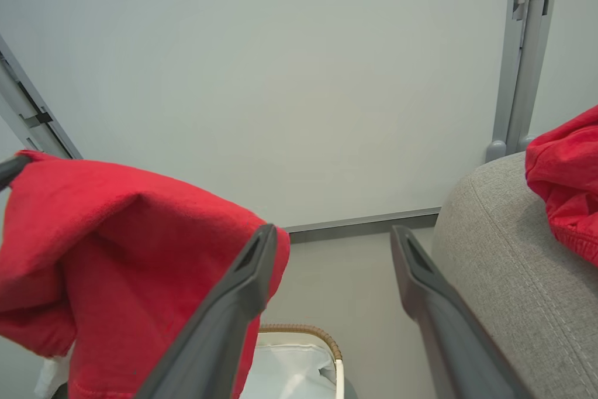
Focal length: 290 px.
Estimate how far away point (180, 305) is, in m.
0.192
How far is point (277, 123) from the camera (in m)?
0.605
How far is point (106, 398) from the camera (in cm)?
17.6
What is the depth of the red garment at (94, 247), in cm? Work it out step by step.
Actual span ≈ 12.3 cm
Edges: (21, 345), (152, 172)
Apparent span = √((152 − 21)² + (345 − 172)²) = 217 px
Depth = focal length × actual span / apparent span = 290 × 12.3 / 217 = 16.4 cm
